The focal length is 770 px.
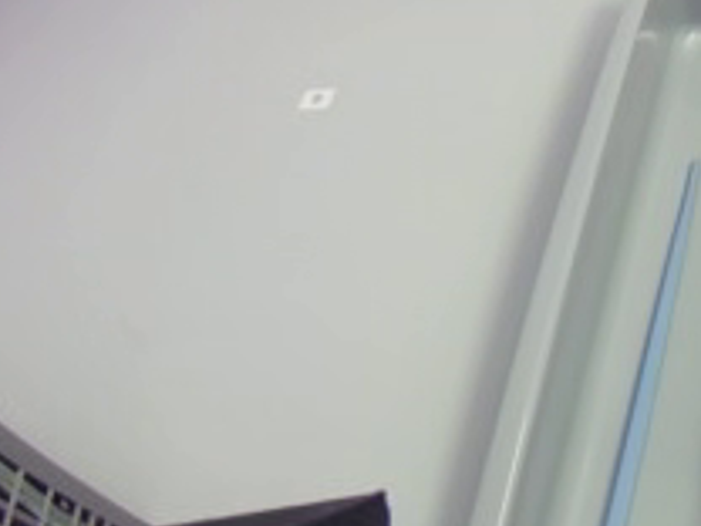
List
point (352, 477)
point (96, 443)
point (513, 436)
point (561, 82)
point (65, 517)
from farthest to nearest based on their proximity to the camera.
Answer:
1. point (561, 82)
2. point (96, 443)
3. point (352, 477)
4. point (65, 517)
5. point (513, 436)

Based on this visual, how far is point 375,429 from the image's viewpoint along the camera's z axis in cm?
27.3

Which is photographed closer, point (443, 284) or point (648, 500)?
point (648, 500)

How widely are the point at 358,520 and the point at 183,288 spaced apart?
0.883 feet

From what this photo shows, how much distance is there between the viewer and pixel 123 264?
378 millimetres

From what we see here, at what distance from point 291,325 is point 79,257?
0.150 meters

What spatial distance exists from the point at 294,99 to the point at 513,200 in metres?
0.150

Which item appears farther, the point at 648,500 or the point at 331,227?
the point at 331,227

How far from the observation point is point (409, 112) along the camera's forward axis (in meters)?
0.370

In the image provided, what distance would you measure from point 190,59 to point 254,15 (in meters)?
0.049

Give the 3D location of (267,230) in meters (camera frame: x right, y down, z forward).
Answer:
(-0.039, -0.015, 0.353)

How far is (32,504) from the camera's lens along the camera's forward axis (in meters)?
0.230

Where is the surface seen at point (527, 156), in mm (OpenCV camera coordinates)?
(76, -47, 327)

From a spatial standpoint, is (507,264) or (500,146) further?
(500,146)

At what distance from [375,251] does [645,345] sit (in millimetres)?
121

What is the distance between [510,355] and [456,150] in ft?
0.368

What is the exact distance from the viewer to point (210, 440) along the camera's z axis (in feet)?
0.975

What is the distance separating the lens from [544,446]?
0.216 m

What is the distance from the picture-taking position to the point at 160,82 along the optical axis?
470mm

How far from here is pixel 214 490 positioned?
0.929 ft

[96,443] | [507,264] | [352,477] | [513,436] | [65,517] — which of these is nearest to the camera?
[513,436]

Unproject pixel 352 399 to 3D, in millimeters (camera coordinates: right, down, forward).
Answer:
(0, 50, 285)

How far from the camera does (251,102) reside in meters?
0.420
